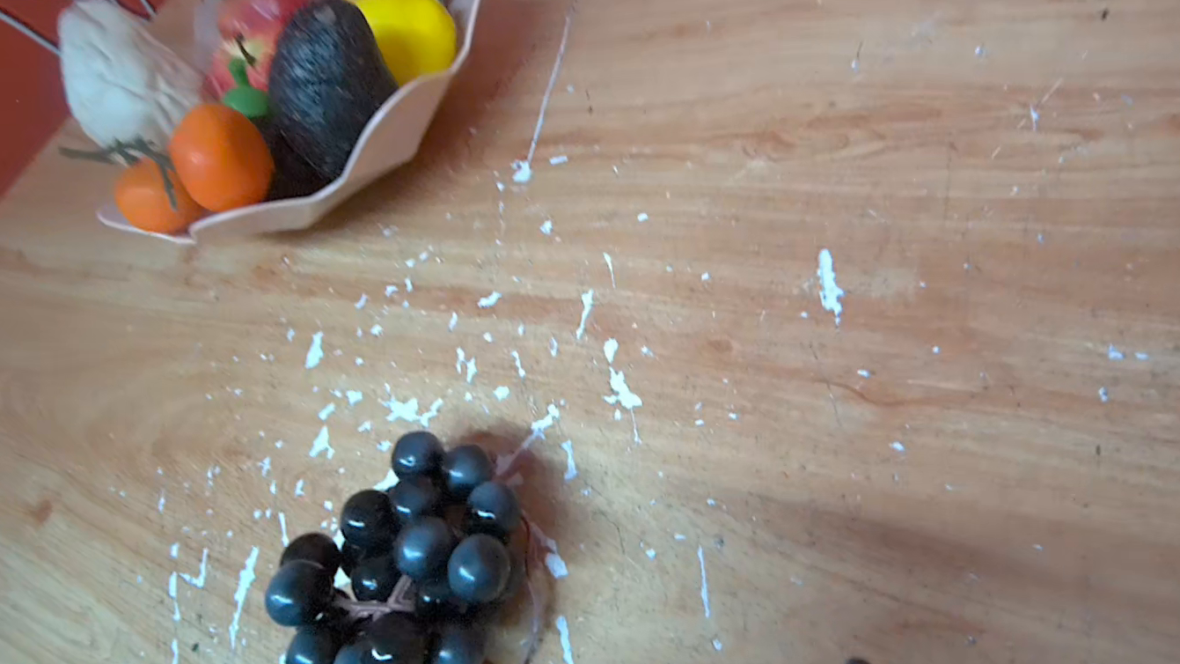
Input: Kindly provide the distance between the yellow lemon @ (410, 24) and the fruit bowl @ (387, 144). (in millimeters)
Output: Roughly 70 mm.
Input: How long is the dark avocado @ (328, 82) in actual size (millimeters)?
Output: Roughly 65 mm.
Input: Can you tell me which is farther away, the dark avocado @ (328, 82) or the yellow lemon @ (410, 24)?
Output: The yellow lemon.
